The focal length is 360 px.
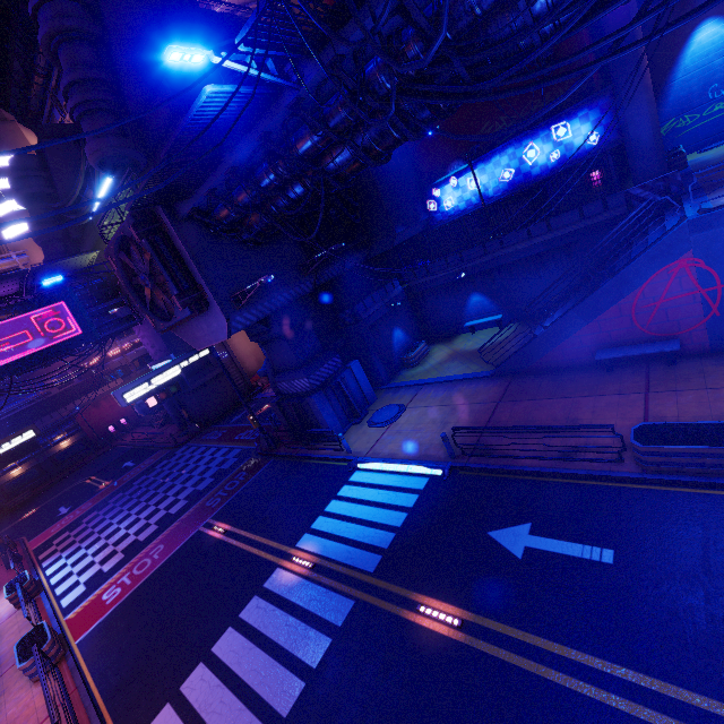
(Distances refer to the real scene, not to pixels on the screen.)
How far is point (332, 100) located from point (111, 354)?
51279mm

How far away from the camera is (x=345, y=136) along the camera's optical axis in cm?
1047

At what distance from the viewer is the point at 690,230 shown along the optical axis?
11141mm

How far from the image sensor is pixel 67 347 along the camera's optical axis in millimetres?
27453

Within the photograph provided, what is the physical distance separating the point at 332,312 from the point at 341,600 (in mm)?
15860

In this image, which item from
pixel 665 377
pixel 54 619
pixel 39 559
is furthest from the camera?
pixel 39 559

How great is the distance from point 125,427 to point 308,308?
4221 centimetres

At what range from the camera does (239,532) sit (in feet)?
51.0

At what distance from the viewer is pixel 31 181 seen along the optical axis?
28.0 m

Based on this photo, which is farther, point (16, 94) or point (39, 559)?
point (16, 94)

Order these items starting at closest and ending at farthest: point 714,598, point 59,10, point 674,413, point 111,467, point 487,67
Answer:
point 714,598 → point 487,67 → point 674,413 → point 59,10 → point 111,467

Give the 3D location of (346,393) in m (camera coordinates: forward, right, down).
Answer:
(19.47, -0.82, 1.67)

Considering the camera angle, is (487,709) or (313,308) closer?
(487,709)

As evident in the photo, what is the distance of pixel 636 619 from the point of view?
692 cm

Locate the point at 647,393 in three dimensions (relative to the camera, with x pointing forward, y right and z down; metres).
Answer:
(11.96, 9.44, 1.03)

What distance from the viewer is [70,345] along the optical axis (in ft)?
90.6

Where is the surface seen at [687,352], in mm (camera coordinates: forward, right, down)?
(12766, 11469, -339)

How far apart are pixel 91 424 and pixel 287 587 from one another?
47.2 m

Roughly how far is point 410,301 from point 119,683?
2289cm

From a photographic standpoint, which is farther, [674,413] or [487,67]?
[674,413]

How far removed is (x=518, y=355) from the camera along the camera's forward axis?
53.5ft

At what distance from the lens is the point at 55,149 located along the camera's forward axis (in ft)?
95.6

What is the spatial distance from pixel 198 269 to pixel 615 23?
83.4 ft
